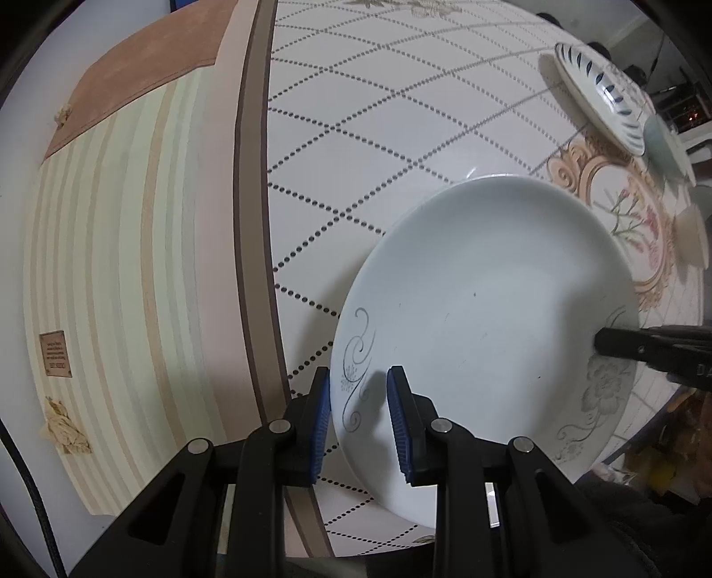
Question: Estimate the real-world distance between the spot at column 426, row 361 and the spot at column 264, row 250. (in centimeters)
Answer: About 11.2cm, straight-line.

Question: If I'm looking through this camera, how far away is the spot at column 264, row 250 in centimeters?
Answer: Maybe 15.3cm.

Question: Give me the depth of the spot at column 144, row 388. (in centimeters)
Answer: I'd estimate 14.9cm.

